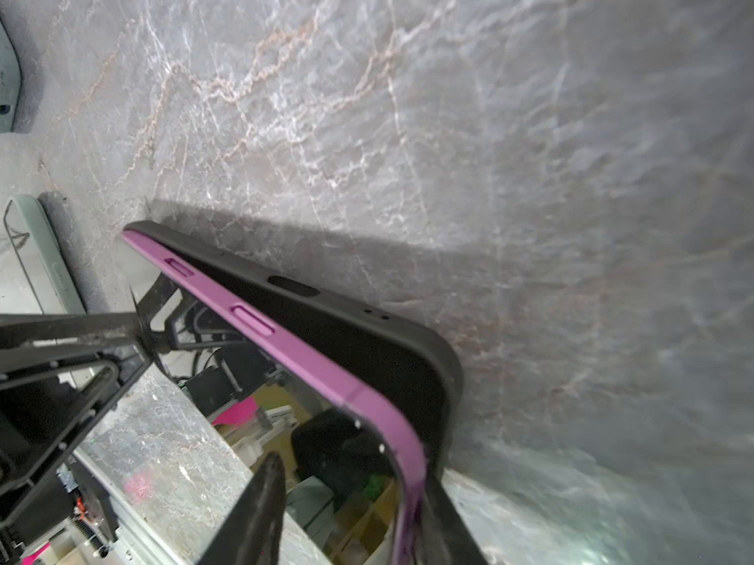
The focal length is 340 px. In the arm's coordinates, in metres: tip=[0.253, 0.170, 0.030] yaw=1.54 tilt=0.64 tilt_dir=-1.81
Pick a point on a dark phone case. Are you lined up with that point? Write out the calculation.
Dark phone case: at (426, 374)
Where the gripper would land if it went straight down: (375, 423)
Offset right in the image ≈ 0.019 m
Offset up in the image ≈ 0.031 m
Image right, in the arm's axes = (cos(yaw), sin(yaw)) = (cos(1.54), sin(1.54)) = (0.031, 1.000)
Image up, in the arm's axes = (-sin(yaw), cos(yaw)) = (-1.000, 0.031)
Move = offset right × image right + offset up × image up = 0.019 × (0.031, 1.000) + 0.031 × (-1.000, 0.031) = (-0.030, 0.020) m
Goal = tip + move = (0.253, 0.170) + (-0.030, 0.020) = (0.223, 0.190) m
Distance to move = √((-0.030)² + 0.020²) = 0.036 m
Lined up (within 0.02 m)? 0.036 ≥ 0.02, so no
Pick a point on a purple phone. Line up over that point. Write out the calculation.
Purple phone: at (283, 401)
Where the gripper would land if it went straight down: (375, 423)
Offset right in the image ≈ -0.025 m
Offset up in the image ≈ 0.006 m
Image right, in the arm's axes = (cos(yaw), sin(yaw)) = (cos(1.54), sin(1.54)) = (0.031, 1.000)
Image up, in the arm's axes = (-sin(yaw), cos(yaw)) = (-1.000, 0.031)
Move = offset right × image right + offset up × image up = -0.025 × (0.031, 1.000) + 0.006 × (-1.000, 0.031) = (-0.007, -0.025) m
Goal = tip + move = (0.253, 0.170) + (-0.007, -0.025) = (0.246, 0.145) m
Distance to move = √((-0.007)² + (-0.025)²) = 0.026 m
Lined up before the move (within 0.02 m)? 0.026 ≥ 0.02, so no
